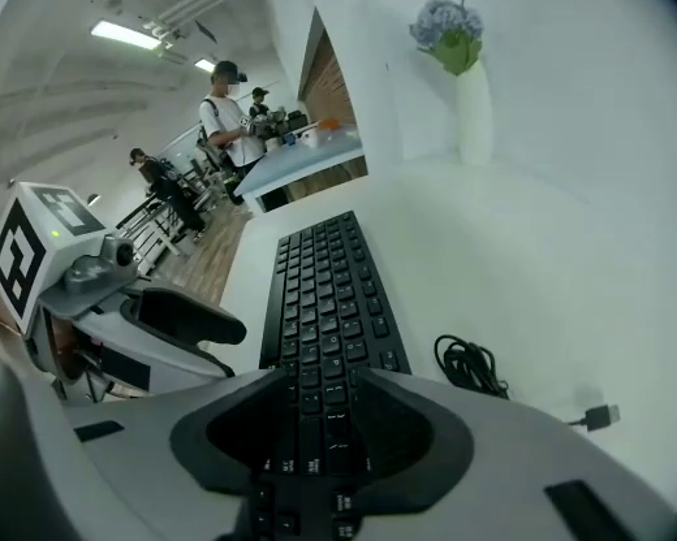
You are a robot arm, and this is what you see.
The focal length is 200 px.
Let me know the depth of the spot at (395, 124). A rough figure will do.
It's roughly 0.37m from the lens.
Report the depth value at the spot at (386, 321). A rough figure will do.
0.15m, roughly.
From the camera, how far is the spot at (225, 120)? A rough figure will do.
I'd estimate 0.99m.
